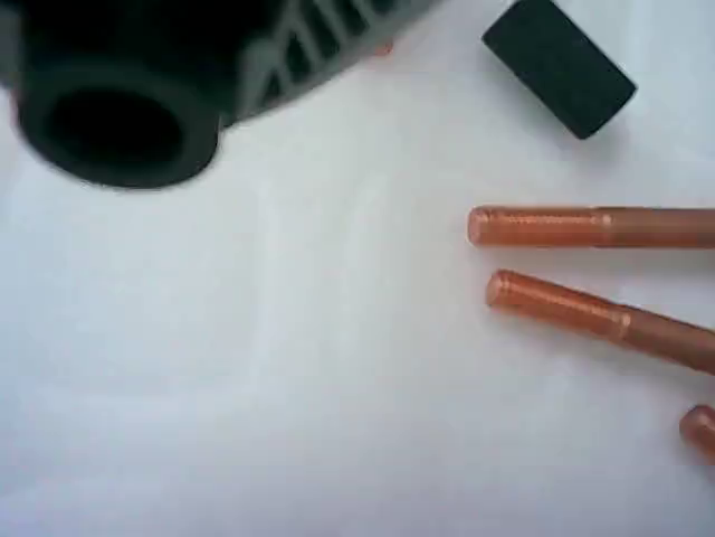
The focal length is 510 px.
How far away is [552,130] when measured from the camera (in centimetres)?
22.1

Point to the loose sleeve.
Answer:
[560,66]

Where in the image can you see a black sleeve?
(112, 123)
